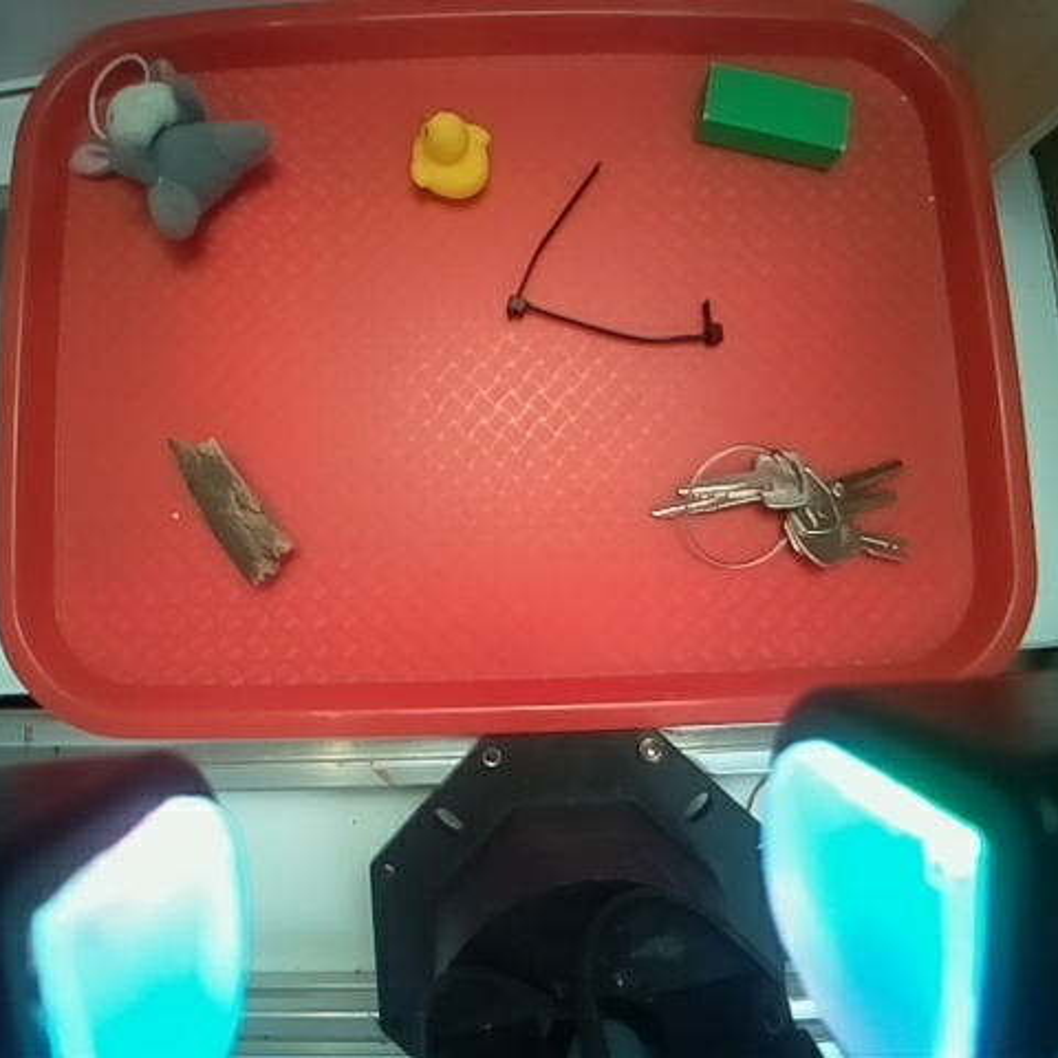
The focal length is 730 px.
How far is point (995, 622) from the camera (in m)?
0.277
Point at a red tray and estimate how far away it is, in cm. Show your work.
Pixel: (503, 686)
Opposite edges: (0, 373), (1012, 360)
Size in pixels = sqrt((1012 - 0)^2 + (373 - 360)^2) = 1012 px
True size ≈ 40.9 cm
Distance = focal length * true size / size in pixels = 730 * 40.9 / 1012 = 29.5 cm
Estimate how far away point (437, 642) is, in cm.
28.5
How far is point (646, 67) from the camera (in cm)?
30.5
